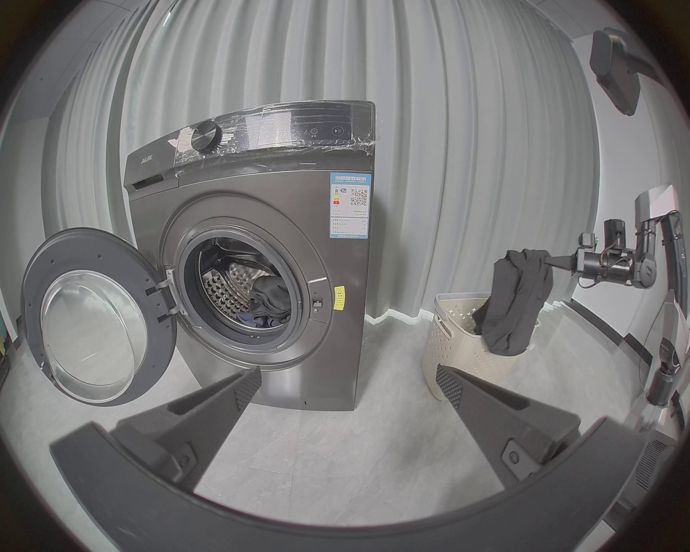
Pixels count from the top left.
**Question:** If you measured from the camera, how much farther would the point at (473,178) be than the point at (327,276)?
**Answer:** 0.405 m

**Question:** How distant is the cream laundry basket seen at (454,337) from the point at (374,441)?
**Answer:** 0.418 m

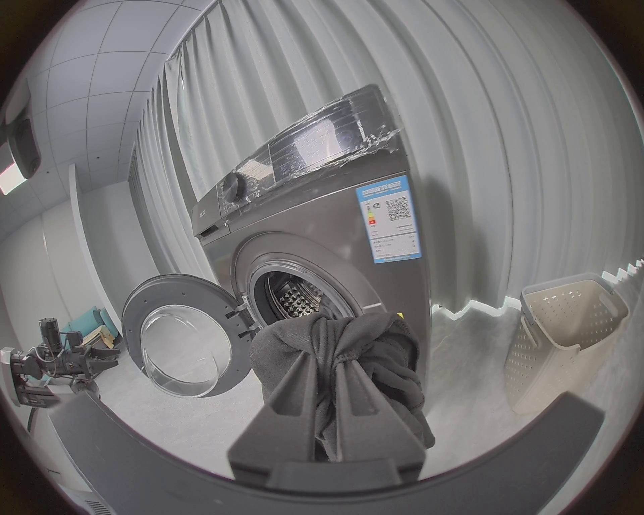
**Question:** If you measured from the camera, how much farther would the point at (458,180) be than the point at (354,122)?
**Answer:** 0.378 m

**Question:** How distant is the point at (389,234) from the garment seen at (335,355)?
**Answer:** 0.188 m

